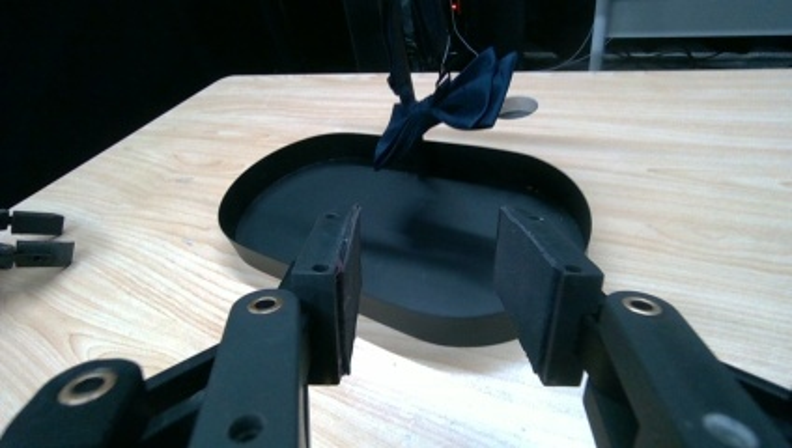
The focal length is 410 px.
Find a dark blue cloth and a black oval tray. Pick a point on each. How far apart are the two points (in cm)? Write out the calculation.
Dark blue cloth: pixel (464, 105), depth ≈ 23.8 cm
Black oval tray: pixel (430, 200), depth ≈ 32.7 cm
Offset across the image ≈ 5.2 cm
Depth offset = 32.7 - 23.8 = 8.9 cm
Distance = sqrt(offset across the image^2 + depth offset^2) = sqrt(5.2^2 + 8.9^2) = 10.3 cm
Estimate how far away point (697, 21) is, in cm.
125.6
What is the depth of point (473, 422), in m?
0.198
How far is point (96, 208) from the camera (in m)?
0.460
